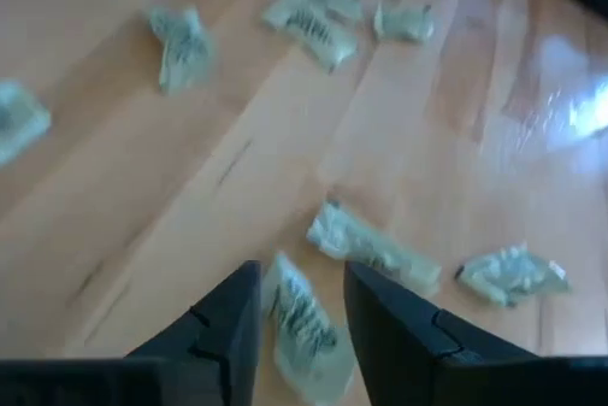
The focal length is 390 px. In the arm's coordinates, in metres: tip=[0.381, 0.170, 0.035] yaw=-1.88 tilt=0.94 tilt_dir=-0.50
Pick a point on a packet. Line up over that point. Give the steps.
Packet: at (342, 235)
Spot straight below the gripper: (275, 323)
Gap right in the picture ≈ 0.030 m
Gap up in the picture ≈ 0.041 m
Picture right, in the arm's axes = (cos(yaw), sin(yaw)) = (cos(-1.88), sin(-1.88)) = (-0.304, -0.953)
Picture up, in the arm's axes = (-sin(yaw), cos(yaw)) = (0.953, -0.304)
Move = gap right · picture right + gap up · picture up = 0.030 · (-0.304, -0.953) + 0.041 · (0.953, -0.304) = (0.030, -0.041) m
New position = tip + move = (0.381, 0.170) + (0.030, -0.041) = (0.411, 0.129) m
Length of the move = √(0.030² + (-0.041)²) = 0.051 m
Already lined up (within 0.02 m)? 0.051 ≥ 0.02, so no
